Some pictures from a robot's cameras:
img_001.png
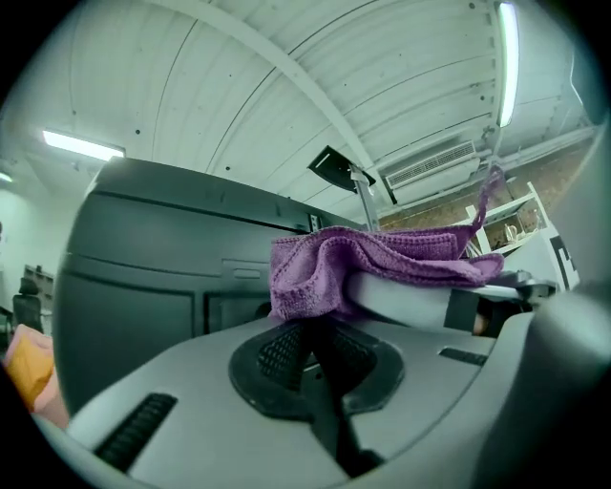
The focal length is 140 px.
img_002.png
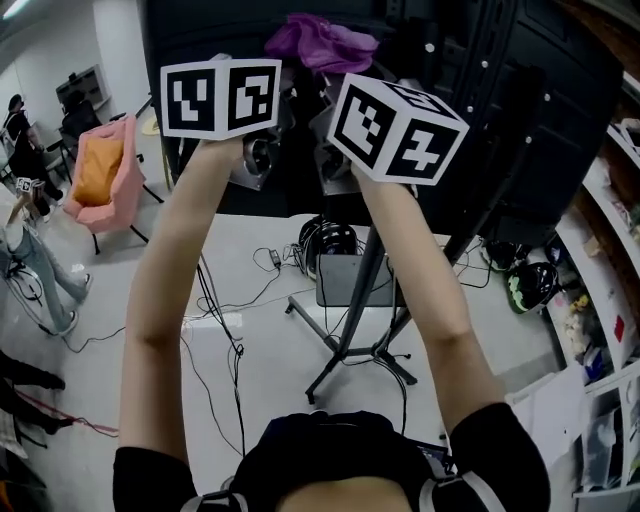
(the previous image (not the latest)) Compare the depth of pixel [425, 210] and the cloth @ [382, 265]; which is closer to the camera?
the cloth @ [382, 265]
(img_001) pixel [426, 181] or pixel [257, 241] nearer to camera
pixel [257, 241]
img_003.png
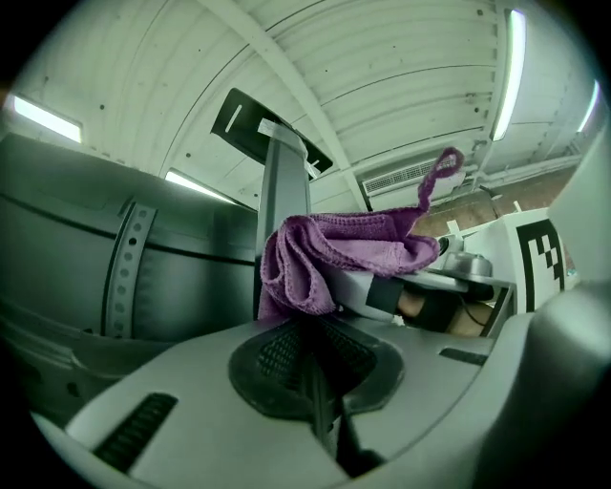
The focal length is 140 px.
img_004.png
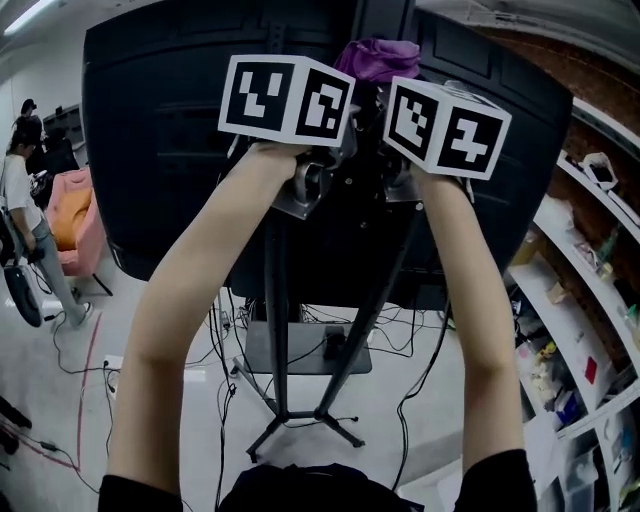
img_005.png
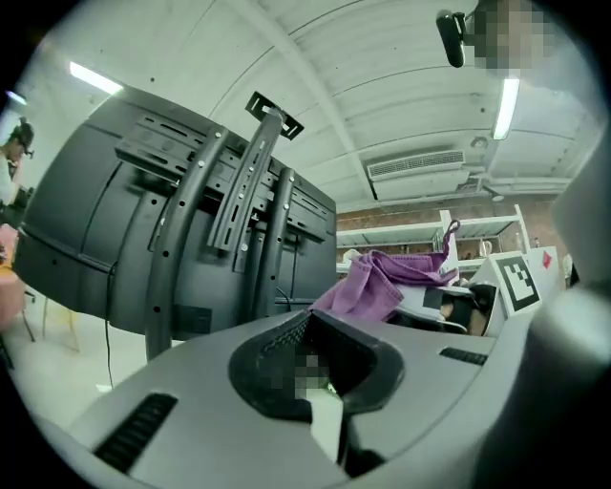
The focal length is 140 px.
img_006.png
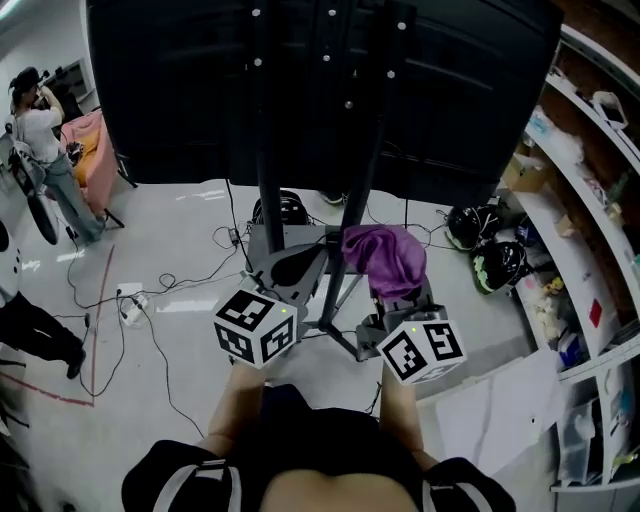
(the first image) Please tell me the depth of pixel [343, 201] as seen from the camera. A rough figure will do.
243 cm
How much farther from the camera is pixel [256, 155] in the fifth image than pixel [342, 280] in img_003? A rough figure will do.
29 cm
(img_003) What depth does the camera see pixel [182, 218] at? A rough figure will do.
17 cm
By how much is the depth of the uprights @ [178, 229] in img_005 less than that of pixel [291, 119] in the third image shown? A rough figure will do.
83 cm
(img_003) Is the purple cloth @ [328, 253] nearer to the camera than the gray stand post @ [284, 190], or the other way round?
the purple cloth
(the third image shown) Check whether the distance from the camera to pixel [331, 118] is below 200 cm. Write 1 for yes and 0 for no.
1
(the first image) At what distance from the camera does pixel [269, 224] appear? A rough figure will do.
30 cm
